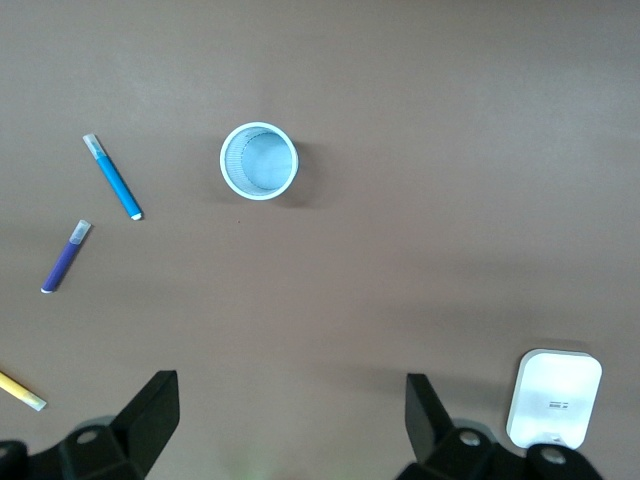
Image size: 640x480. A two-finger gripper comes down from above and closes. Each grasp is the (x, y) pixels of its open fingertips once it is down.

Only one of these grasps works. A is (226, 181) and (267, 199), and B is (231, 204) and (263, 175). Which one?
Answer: B

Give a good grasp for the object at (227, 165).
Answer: [[224, 137], [251, 204]]

